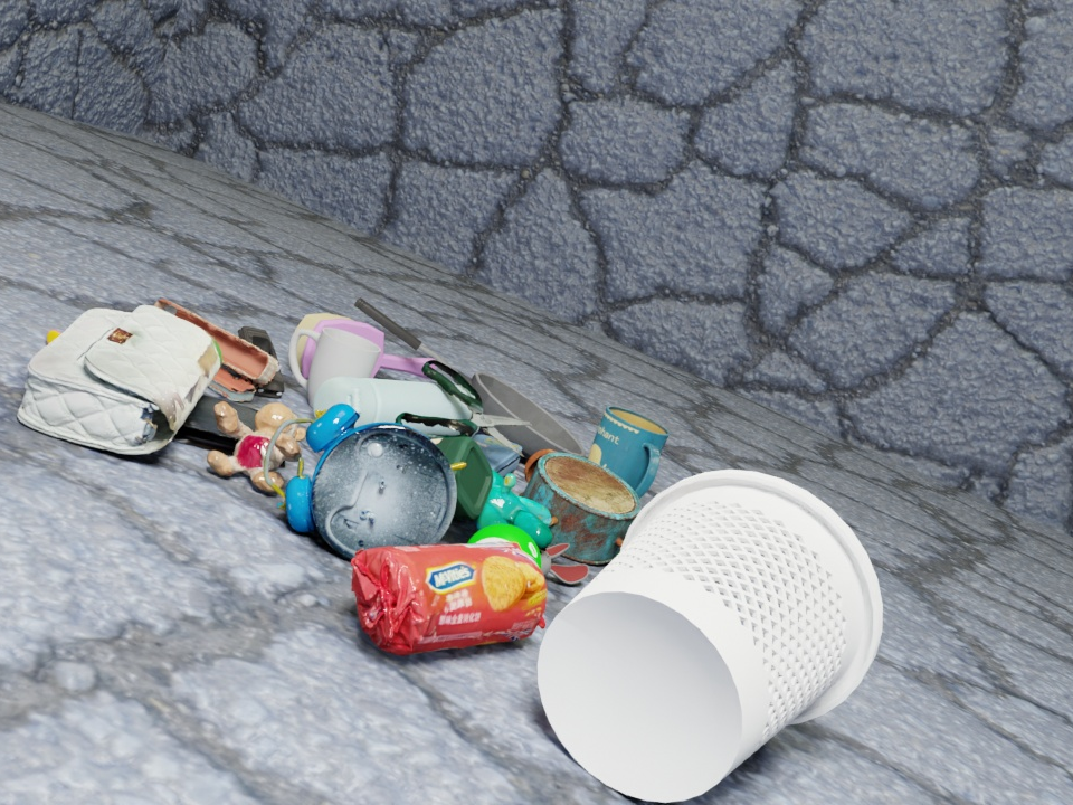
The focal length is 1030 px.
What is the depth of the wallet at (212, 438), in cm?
98.0
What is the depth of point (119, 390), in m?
0.877
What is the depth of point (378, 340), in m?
1.325
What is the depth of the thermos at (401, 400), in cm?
117.3
